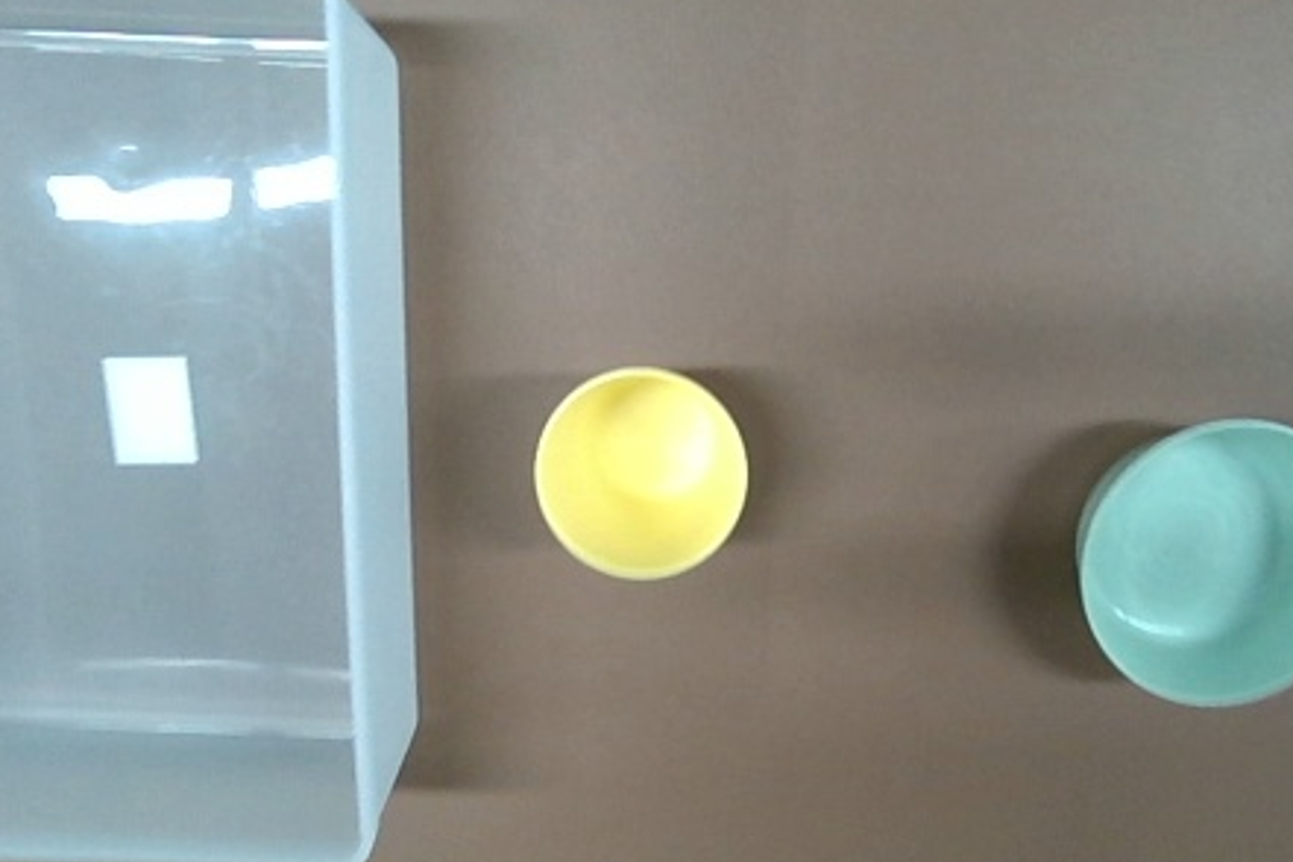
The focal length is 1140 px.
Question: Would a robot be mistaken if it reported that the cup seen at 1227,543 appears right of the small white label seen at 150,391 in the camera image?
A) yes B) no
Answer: B

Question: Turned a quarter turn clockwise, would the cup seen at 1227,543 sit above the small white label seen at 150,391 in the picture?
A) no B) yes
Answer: A

